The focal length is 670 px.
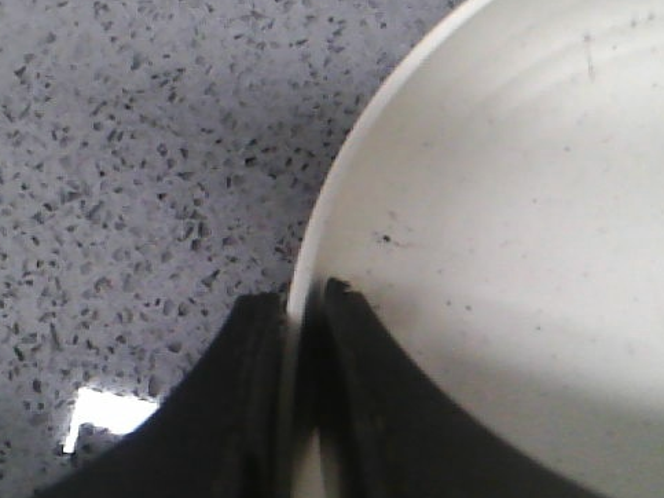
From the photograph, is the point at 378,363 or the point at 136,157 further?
the point at 136,157

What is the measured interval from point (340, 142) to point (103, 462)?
0.094 metres

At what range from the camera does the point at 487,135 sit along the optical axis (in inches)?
5.53

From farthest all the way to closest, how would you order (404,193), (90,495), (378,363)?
(404,193)
(378,363)
(90,495)

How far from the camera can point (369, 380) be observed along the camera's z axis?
9.0 cm

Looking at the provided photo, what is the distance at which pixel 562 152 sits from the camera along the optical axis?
0.143m

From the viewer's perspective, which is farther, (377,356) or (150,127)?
(150,127)

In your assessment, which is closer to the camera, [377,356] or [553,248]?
[377,356]

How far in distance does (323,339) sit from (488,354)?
0.046 meters

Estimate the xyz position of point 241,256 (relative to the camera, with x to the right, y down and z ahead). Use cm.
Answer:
(-2.0, 0.2, 14.6)

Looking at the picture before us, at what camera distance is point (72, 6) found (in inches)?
5.96

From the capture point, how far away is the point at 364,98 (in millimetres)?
149

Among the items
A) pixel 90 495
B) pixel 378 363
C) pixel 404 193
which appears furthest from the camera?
pixel 404 193

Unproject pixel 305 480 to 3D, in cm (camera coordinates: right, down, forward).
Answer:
(-0.4, 3.8, 11.7)

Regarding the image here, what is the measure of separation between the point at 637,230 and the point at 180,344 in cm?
9.8

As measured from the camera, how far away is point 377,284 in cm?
13.9

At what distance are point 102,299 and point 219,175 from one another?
3.6 centimetres

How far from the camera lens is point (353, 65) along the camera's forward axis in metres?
0.150

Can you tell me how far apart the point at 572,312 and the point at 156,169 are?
0.094m

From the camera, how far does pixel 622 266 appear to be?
0.145 m

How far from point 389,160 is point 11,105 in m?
0.087

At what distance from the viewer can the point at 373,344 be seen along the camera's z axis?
0.102 m

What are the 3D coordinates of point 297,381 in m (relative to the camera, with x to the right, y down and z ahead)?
(-0.006, 0.022, 0.117)
